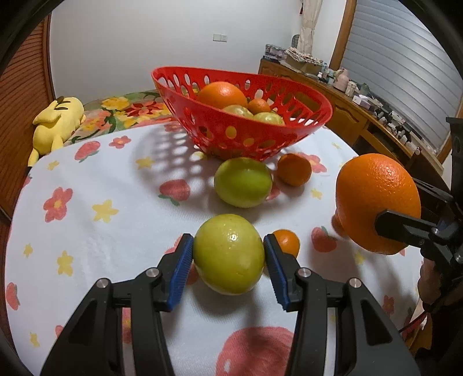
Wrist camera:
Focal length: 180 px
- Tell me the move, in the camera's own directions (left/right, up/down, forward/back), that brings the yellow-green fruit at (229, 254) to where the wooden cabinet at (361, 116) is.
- right by 99.3cm, up by 60.7cm and forward by 87.9cm
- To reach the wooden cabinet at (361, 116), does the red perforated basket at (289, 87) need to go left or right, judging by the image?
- right
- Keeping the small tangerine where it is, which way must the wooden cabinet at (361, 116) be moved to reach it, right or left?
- left
